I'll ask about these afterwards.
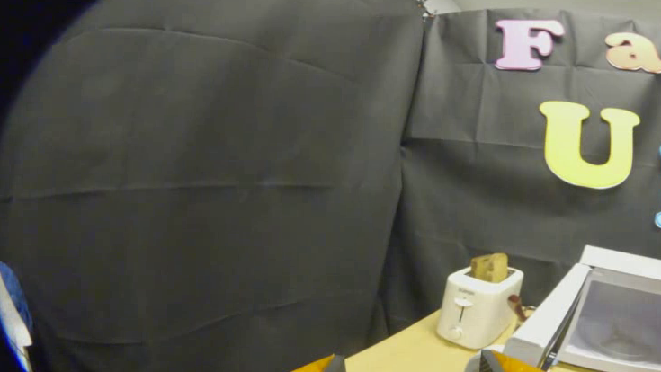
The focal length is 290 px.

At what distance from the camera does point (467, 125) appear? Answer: around 98.1 centimetres
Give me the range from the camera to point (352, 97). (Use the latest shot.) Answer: around 92.3 centimetres
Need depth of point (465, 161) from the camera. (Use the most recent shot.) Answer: around 96.3 centimetres
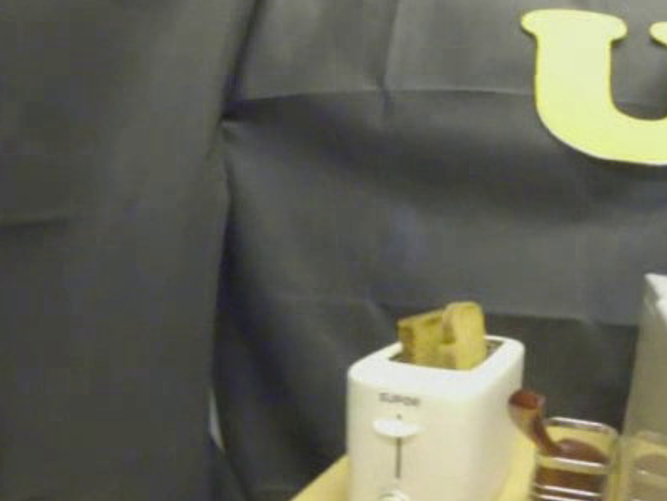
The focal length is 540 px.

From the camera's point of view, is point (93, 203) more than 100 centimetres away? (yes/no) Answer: no
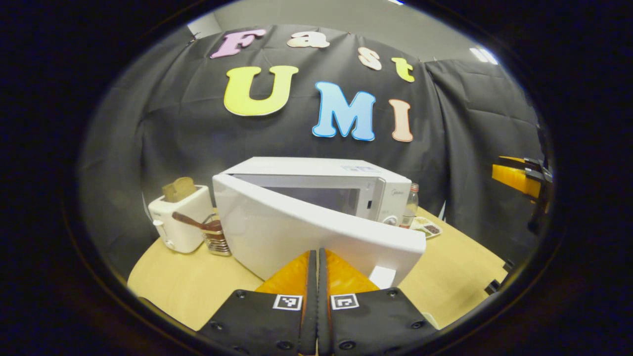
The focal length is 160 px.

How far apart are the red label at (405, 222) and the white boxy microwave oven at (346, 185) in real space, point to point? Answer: around 27.6 centimetres
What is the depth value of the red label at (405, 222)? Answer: around 43.1 centimetres
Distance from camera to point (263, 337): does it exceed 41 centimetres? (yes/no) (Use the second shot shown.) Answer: yes
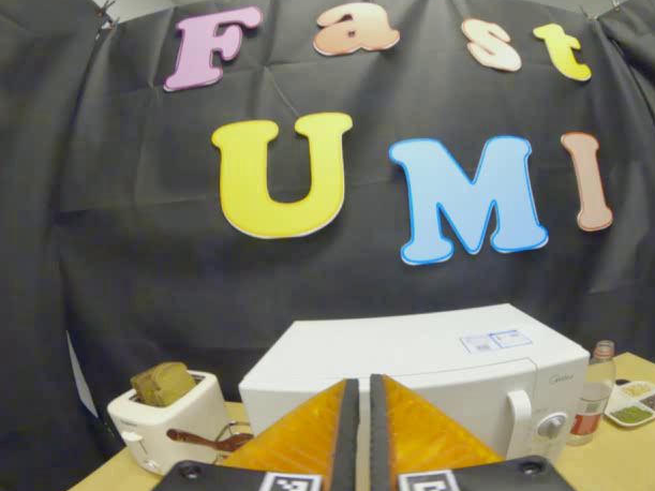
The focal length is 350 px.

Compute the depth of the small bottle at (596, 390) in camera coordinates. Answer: around 36.0 centimetres
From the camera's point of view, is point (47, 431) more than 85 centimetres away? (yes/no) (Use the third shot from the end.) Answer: no
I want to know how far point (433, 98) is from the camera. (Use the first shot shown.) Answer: around 108.5 centimetres
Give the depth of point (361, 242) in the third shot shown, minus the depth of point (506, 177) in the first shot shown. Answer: -72.5 centimetres
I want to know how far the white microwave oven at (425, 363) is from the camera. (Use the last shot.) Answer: around 38.7 centimetres
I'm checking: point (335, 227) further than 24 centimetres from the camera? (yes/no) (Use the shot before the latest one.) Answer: no
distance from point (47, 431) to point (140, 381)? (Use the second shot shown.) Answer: around 18.6 centimetres
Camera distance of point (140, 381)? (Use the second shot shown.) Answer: around 76.1 centimetres
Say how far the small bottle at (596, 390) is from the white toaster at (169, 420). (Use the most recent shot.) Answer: around 66.5 centimetres
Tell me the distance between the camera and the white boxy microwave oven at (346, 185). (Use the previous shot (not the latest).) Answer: around 33.9 centimetres
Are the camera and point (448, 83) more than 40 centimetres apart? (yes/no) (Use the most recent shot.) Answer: yes
